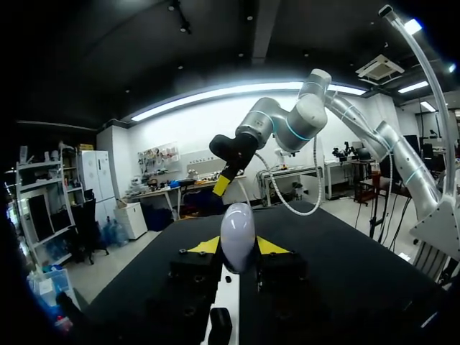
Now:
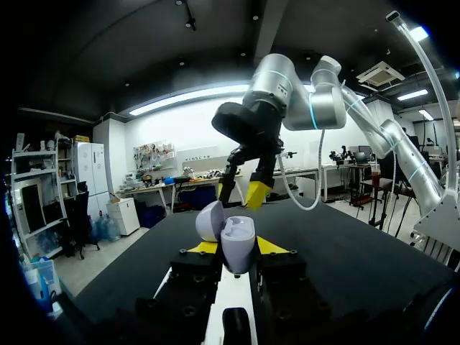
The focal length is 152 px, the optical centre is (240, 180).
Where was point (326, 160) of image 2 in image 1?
[329, 157]
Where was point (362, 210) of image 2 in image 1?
[366, 206]
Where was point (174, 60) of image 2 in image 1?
[172, 63]
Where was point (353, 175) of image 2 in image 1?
[357, 171]
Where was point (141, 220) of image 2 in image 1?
[148, 223]
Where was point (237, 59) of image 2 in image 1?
[235, 59]
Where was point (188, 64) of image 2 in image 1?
[187, 67]
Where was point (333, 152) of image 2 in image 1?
[336, 149]
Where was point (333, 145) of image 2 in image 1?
[336, 141]
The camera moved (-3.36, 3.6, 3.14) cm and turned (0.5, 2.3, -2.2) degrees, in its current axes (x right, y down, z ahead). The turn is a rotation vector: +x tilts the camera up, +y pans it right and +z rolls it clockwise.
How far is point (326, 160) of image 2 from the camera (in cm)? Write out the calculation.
Same point in image 1: (329, 157)
Lens distortion: too large to triangulate
Depth ~ 302.8 cm
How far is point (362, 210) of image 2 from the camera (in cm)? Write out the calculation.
Same point in image 1: (366, 206)
Lens distortion: too large to triangulate
Depth ~ 197.2 cm
